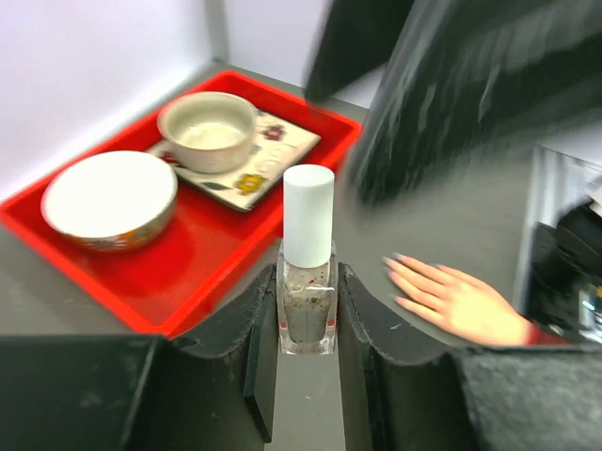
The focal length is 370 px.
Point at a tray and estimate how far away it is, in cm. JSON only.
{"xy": [162, 287], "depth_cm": 47.2}
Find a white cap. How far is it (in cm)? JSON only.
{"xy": [308, 182], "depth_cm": 10.6}
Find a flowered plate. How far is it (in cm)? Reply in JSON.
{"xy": [283, 143], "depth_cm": 62.2}
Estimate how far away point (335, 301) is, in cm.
12.0
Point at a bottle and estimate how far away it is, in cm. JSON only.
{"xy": [306, 267], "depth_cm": 11.9}
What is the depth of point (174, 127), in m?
0.57
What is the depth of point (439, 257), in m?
0.53
